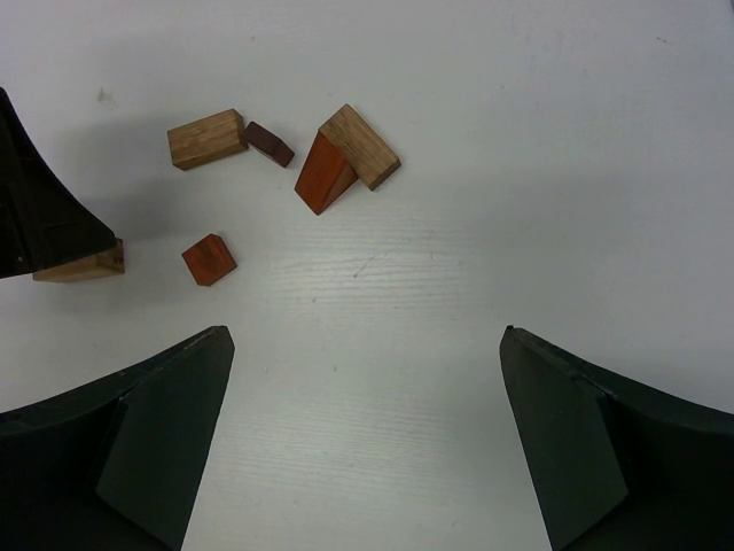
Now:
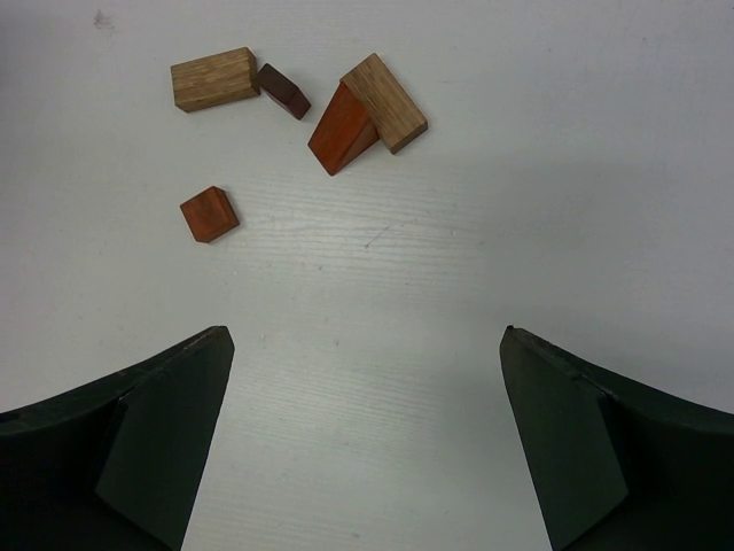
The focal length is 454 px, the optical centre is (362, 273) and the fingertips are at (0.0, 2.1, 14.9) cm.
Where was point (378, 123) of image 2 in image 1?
[355, 165]
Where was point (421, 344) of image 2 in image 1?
[415, 363]
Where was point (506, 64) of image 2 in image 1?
[465, 103]
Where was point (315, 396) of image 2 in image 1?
[319, 421]
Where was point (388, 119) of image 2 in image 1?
[364, 160]
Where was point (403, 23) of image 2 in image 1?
[370, 76]
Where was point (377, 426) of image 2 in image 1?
[380, 445]
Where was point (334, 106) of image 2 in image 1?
[314, 153]
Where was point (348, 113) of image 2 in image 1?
[327, 158]
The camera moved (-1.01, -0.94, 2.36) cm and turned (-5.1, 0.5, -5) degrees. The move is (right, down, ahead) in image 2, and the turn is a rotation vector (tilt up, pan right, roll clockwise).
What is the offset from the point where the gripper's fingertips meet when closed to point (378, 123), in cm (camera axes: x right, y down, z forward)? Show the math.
In image 1: (355, 165)
Lens distortion: small
Without the rotation = (355, 165) rotated by (5.1, -0.5, 5) degrees = (362, 121)
Disparity in x = 362 - 378 = -16 px
Pixels from centre = 362 - 362 = 0 px
Depth = (focal length * move right - pixels from centre * move ahead) / disparity = (454 * (-1.01) - 0 * 2.36) / (-16) = (-458.54 - 0) / (-16) = -458.54 / (-16) = 28.7 cm
Right of the camera = (x - centre x) * depth / focal length = (378 - 362) * 28.7 / 454 = 1.0 cm
Down from the camera = (y - centre y) * depth / focal length = (123 - 273) * 28.7 / 454 = -9.5 cm
From the fingertips = (right, down, depth) - fingertips = (1.0, -9.5, 28.7) - (0.0, 2.1, 14.9) = (1.0, -11.6, 13.8) cm
Between the fingers? no
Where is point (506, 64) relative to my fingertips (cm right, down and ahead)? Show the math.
In image 1: (465, 103)
Lens distortion: small
Without the rotation = (465, 103) rotated by (5.1, -0.5, 5) degrees = (481, 66)
Disparity in x = 481 - 506 = -25 px
Pixels from centre = 481 - 362 = 119 px
Depth = (focal length * move right - pixels from centre * move ahead) / disparity = (454 * (-1.01) - 119 * 2.36) / (-25) = (-458.54 - 280.84) / (-25) = -739.38 / (-25) = 29.6 cm
Right of the camera ~ 9.5 cm
Down from the camera ~ -13.8 cm
From the fingertips = (right, down, depth) - fingertips = (9.5, -13.8, 29.6) - (0.0, 2.1, 14.9) = (9.5, -15.9, 14.7) cm
Between the fingers? no
